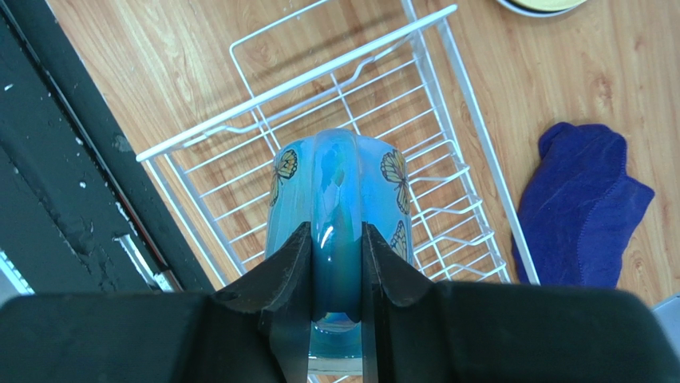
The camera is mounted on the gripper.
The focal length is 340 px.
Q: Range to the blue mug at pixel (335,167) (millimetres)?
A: 135 millimetres
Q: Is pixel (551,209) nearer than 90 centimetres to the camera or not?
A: yes
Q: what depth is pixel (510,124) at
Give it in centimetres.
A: 43.0 centimetres
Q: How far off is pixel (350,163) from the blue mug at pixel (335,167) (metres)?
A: 0.007 metres
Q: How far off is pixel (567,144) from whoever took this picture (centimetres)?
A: 41.3 centimetres
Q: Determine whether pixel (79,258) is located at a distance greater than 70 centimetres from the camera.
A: no
